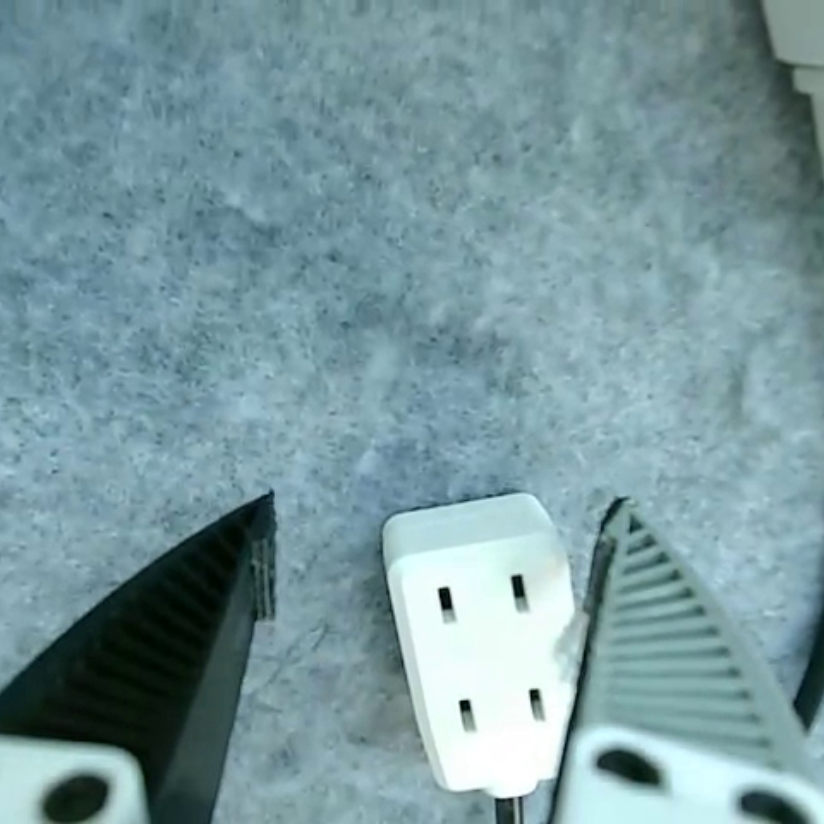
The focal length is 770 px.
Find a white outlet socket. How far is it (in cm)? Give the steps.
Location: (481, 636)
Endpoints: (466, 502), (528, 793)
Span in pixels = √((528 - 466)² + (793 - 502)²) = 298 px
Real span ≈ 5.3 cm
Distance = focal length · real span / span in pixels = 770 · 5.3 / 298 = 13.7 cm
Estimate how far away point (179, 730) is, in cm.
8.5
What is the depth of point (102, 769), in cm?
7.4
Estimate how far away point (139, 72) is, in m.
0.12
